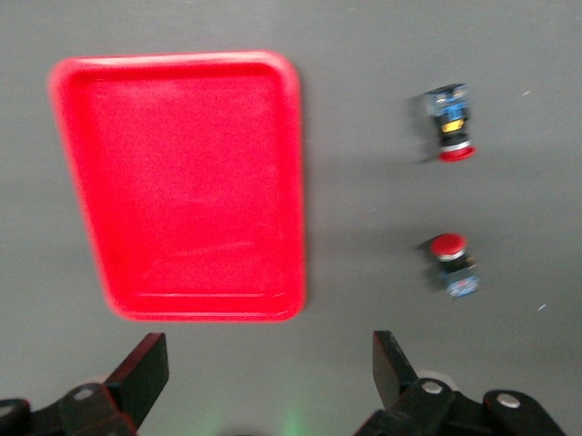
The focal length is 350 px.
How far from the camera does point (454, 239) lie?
1.422ft

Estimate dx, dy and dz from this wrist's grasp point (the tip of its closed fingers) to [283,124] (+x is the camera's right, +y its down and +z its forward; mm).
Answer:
(-2, -171, 231)

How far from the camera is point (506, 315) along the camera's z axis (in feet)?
1.569

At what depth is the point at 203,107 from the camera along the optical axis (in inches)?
15.67

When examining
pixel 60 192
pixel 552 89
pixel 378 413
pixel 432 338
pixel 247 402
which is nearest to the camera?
pixel 378 413

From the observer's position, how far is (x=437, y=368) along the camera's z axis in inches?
20.30

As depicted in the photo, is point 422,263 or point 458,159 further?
point 422,263

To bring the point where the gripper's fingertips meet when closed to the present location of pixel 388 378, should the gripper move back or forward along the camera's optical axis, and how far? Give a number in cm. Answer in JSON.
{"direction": "back", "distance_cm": 4.0}

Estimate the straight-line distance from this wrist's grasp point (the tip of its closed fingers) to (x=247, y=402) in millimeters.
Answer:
460

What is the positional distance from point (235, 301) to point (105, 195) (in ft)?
0.704

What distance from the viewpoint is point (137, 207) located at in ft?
1.463

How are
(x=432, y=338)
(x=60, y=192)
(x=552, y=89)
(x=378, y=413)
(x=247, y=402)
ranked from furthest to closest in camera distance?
(x=247, y=402), (x=432, y=338), (x=60, y=192), (x=552, y=89), (x=378, y=413)

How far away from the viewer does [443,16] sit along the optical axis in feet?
1.168

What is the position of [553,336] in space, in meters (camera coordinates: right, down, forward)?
(0.361, 0.160, 0.486)

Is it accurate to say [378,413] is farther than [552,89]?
No

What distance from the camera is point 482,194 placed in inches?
16.55

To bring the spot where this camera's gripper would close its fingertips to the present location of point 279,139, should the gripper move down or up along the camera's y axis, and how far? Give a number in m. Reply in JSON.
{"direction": "up", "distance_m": 0.157}

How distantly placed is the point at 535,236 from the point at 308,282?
29.0cm

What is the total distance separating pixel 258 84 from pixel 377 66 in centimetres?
13.0

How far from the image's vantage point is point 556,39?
359mm

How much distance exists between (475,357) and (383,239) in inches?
9.31

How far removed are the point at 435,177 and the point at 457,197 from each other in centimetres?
3.9

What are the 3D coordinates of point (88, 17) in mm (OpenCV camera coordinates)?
(-218, -218, 372)

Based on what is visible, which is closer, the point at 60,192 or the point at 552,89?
the point at 552,89

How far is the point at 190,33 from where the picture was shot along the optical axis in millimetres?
372

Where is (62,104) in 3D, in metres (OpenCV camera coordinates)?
(-0.254, -0.129, 0.383)

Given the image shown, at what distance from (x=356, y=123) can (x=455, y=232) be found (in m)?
0.186
